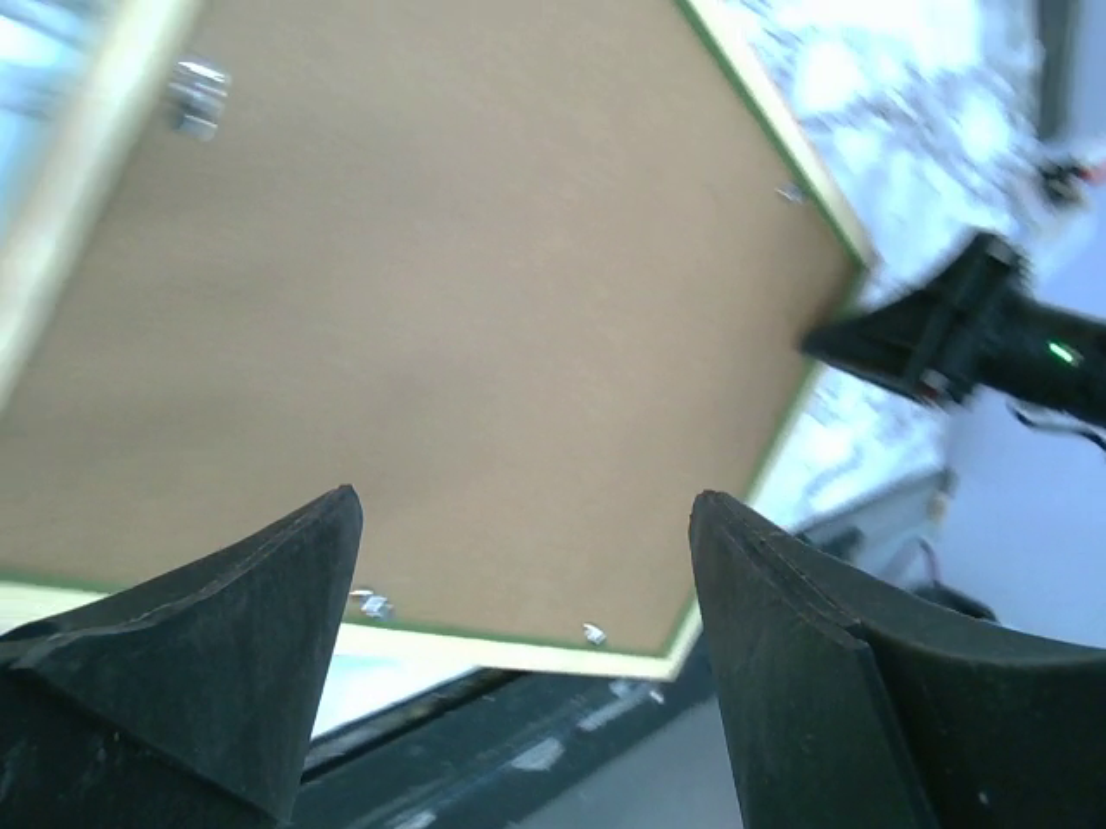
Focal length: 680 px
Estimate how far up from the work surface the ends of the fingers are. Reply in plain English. The drop is 0.146 m.
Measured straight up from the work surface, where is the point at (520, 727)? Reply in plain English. It's 0.000 m up.
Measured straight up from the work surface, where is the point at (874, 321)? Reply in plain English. Its height is 0.051 m.
